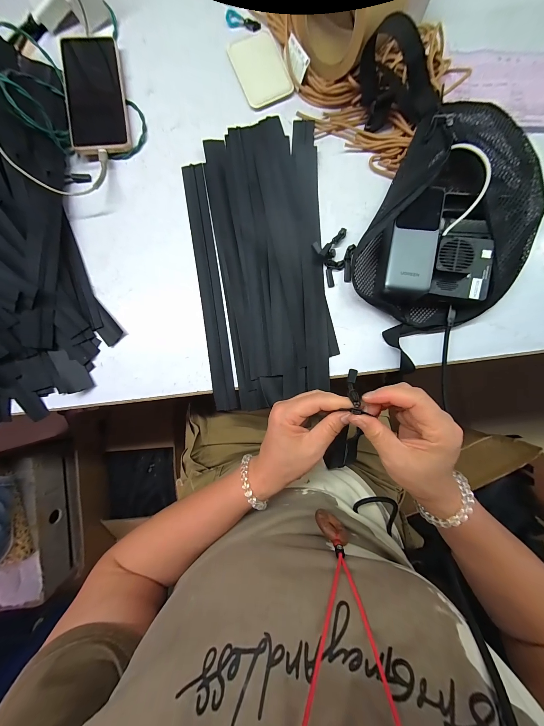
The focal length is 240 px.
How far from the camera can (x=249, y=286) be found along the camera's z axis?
0.33 m

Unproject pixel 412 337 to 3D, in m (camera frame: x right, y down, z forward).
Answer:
(0.195, -0.035, 0.333)

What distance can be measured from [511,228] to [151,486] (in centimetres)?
97.3

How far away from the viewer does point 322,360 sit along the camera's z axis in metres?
0.33

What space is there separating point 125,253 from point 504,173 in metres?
0.50

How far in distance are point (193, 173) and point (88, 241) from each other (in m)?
0.18

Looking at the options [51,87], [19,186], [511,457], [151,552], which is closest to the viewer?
[151,552]

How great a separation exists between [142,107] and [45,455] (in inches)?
32.64

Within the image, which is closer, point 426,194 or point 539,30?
point 426,194

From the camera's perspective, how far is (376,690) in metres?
0.14

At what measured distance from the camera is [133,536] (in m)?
0.28

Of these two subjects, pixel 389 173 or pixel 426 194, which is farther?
pixel 389 173

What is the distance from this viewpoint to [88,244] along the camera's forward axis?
34.6 centimetres

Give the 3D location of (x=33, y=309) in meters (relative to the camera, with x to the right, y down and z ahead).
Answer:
(-0.302, -0.067, 0.304)

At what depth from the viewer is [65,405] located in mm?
339

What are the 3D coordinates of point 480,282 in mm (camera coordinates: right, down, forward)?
(254, -98, 293)

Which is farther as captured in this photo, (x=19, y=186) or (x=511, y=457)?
(x=511, y=457)

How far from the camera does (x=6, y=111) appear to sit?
0.29 metres

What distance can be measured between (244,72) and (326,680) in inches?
25.52

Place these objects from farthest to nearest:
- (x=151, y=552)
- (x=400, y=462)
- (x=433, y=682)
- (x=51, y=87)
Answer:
(x=51, y=87) → (x=151, y=552) → (x=400, y=462) → (x=433, y=682)

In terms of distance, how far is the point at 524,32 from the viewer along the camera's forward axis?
35.2 centimetres

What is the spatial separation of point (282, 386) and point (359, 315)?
0.487ft

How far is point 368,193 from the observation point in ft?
1.12
